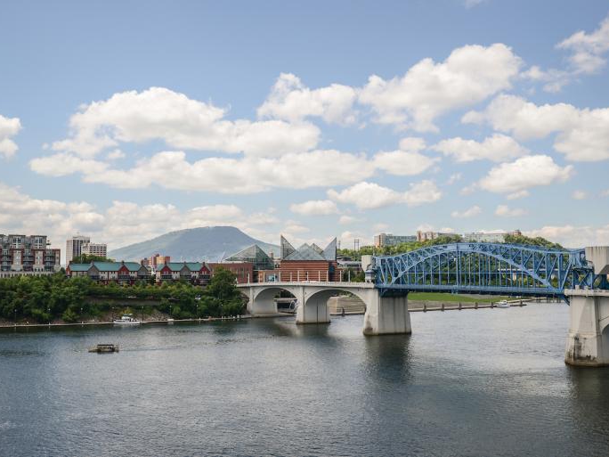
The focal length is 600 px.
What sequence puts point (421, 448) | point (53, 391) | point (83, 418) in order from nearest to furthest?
point (421, 448) < point (83, 418) < point (53, 391)

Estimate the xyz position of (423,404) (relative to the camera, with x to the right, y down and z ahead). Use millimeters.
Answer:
(12685, 18832, 63815)

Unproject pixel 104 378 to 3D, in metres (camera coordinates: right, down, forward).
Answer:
(-26.08, 19.50, 77.20)

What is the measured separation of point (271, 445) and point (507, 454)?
63.9ft

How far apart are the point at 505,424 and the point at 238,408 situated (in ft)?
87.4

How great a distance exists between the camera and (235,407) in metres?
63.0

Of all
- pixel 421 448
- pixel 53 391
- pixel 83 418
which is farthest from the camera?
pixel 53 391

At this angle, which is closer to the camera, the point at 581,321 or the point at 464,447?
the point at 464,447

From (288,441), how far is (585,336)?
4764 cm

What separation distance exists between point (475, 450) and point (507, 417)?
10676 millimetres

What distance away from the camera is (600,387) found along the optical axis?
68.3m

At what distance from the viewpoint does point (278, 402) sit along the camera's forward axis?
2572 inches

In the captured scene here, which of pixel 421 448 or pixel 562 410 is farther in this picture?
pixel 562 410

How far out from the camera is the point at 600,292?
7765 centimetres

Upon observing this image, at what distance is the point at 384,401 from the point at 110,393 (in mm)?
31595

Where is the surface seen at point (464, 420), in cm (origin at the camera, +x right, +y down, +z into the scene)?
(1537, 1851, 5755)

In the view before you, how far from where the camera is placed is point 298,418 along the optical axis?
194 feet

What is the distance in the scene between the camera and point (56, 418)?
58.8 metres

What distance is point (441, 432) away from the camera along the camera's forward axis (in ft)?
178

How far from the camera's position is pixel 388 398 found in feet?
219

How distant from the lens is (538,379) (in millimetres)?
73929

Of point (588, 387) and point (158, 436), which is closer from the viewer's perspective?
point (158, 436)

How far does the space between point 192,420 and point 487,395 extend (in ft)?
108
